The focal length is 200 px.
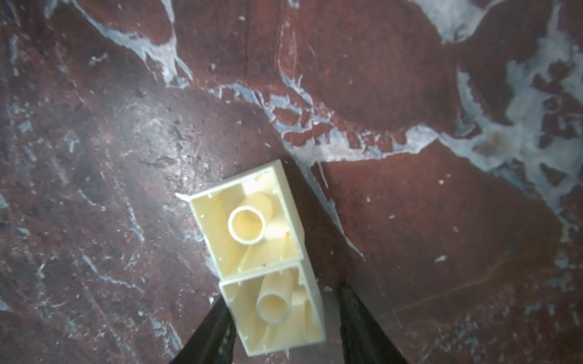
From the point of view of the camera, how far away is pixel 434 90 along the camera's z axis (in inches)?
3.04

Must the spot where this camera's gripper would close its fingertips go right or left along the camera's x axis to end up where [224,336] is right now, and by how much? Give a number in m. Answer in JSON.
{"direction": "left", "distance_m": 0.021}

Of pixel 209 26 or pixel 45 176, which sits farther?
pixel 45 176

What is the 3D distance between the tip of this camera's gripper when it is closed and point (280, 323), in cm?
1.8

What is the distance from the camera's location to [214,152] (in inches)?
3.54

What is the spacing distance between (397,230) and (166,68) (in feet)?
0.384

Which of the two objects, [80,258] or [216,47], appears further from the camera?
[80,258]

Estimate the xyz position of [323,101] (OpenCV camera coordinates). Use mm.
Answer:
(15, -29, 82)

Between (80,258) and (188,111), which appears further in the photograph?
(80,258)

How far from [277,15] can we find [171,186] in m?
0.080

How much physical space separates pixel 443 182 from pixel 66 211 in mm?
177

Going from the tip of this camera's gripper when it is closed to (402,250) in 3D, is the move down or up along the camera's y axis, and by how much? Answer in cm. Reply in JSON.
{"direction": "up", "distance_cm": 2.1}

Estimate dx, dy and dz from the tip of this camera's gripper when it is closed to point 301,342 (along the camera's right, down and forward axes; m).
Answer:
(0.005, 0.007, -0.018)

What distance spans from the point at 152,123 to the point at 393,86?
10.1 cm

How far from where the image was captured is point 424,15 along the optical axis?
0.073m

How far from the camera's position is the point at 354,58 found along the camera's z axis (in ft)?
0.255

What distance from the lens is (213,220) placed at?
0.074 metres

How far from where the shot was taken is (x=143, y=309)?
11.1 centimetres

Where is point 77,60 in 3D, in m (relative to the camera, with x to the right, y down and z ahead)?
(-0.090, -0.047, 0.088)

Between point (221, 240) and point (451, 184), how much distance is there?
93 millimetres

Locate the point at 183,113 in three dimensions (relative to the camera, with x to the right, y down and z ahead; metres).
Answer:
(-0.044, -0.026, 0.088)

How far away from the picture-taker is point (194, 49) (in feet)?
0.271

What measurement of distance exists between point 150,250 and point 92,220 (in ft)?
0.107

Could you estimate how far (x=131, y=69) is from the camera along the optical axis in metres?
0.086

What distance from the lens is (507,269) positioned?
8.8 centimetres
